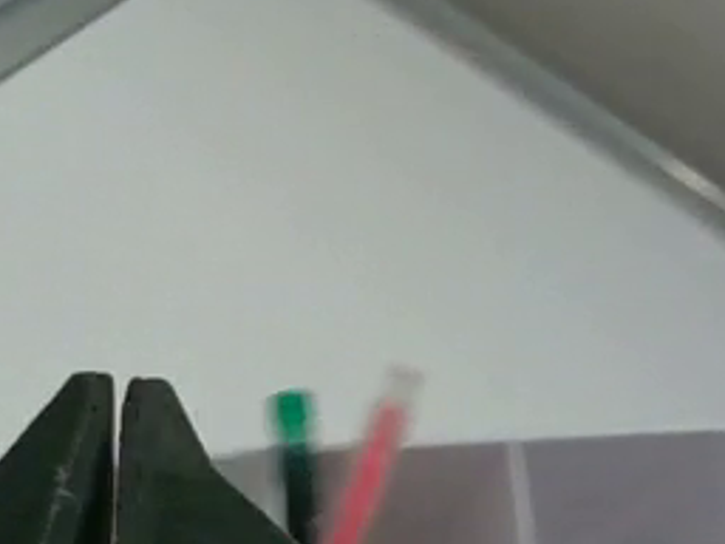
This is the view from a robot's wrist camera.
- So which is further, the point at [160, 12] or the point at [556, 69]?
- The point at [556, 69]
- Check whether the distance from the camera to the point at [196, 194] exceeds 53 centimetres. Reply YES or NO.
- NO
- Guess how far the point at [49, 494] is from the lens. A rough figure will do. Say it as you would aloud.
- Ten centimetres
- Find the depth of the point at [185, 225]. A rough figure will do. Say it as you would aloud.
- Forty centimetres
